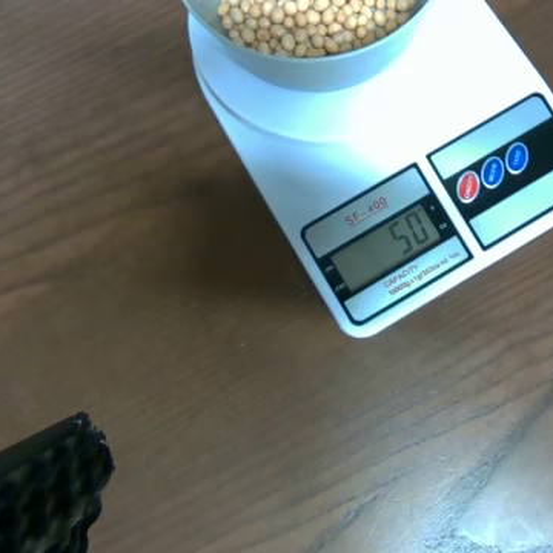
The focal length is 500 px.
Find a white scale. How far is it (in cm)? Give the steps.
Pixel: (420, 168)
Opposite edges: (260, 189), (513, 40)
Apparent size = sqrt((513 - 260)^2 + (189 - 40)^2) = 294 px
Real size: about 15.0 cm
Distance = focal length * real size / apparent size = 500 * 15.0 / 294 = 25.5 cm
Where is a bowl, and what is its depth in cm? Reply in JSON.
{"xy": [337, 71], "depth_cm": 20.6}
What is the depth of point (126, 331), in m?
0.26
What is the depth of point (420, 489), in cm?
24.1
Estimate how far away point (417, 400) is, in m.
0.25
